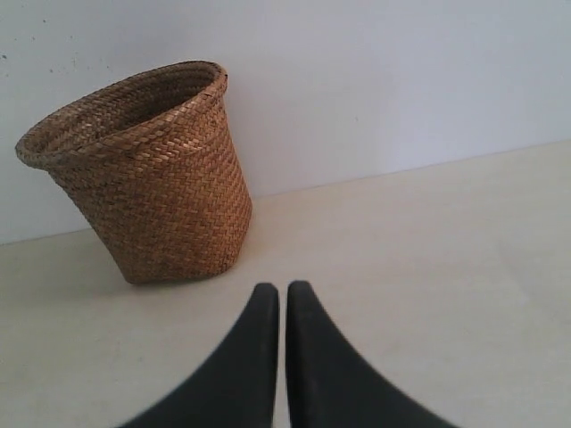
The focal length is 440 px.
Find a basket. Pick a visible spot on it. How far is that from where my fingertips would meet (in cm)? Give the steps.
Where the fingertips would meet: pixel (282, 313), depth ≈ 12.0 cm
Basket: pixel (141, 155), depth ≈ 47.4 cm
Ahead = object depth - fingertip depth = 47.4 - 12.0 = 35.4 cm
Right of the fingertips ≈ -15.3 cm
Down from the fingertips ≈ -7.6 cm
Total distance = √(ahead² + right² + down²) = √(35.4² + (-15.3)² + (-7.6)²) = 39.3 cm
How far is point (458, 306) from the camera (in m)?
0.450
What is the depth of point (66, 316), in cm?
62.7
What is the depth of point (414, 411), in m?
0.064
